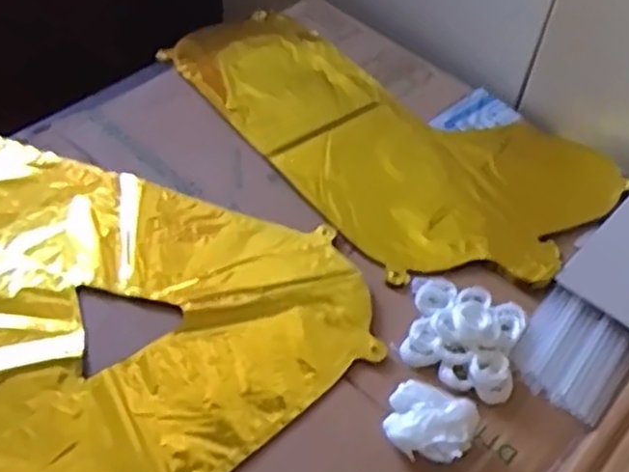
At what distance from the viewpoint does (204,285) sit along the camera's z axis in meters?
0.535

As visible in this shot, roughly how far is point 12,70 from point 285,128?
52.9cm

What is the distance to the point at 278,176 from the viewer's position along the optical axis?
0.615 meters

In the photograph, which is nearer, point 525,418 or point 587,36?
point 525,418

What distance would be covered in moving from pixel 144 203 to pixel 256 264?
0.352 ft

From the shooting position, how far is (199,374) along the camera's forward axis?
0.487 metres

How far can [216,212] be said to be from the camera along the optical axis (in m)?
0.588

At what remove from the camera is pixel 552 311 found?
53.7 cm

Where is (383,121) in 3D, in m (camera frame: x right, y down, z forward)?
(0.061, -0.102, 0.668)

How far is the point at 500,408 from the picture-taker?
492mm

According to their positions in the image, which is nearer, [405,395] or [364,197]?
[405,395]

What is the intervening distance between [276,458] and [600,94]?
42.4 centimetres

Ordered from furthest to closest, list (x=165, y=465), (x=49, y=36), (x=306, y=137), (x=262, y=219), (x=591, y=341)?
(x=49, y=36) → (x=306, y=137) → (x=262, y=219) → (x=591, y=341) → (x=165, y=465)

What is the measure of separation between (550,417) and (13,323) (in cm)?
36.2

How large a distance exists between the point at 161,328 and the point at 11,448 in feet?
0.379

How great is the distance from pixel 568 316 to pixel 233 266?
0.801 feet

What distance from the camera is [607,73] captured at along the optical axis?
0.638 meters

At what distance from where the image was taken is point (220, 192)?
605 mm

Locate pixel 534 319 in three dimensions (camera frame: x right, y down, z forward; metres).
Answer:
(0.157, 0.060, 0.532)

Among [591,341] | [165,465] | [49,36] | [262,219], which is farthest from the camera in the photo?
[49,36]

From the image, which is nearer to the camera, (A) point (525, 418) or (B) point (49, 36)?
(A) point (525, 418)

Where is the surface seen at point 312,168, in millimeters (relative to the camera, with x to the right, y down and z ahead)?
(-2, -56, 619)

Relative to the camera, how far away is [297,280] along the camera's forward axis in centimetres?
53.6
